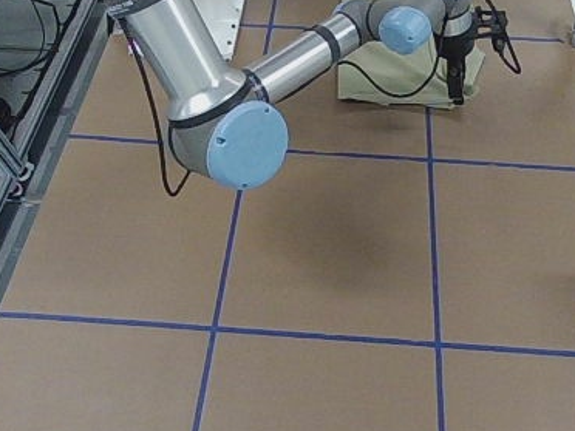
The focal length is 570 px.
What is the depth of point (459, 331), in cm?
101.8
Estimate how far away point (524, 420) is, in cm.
93.3
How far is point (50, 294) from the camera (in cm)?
105.7
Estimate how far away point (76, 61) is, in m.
2.535
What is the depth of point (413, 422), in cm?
93.2
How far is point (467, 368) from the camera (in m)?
0.980
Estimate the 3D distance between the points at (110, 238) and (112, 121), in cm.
30.7
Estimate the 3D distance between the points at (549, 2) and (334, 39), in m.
0.844
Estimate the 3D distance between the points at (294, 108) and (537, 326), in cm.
68.0
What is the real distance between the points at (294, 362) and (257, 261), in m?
0.205
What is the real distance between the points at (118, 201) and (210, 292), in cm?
29.1
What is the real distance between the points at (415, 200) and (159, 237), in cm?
51.8
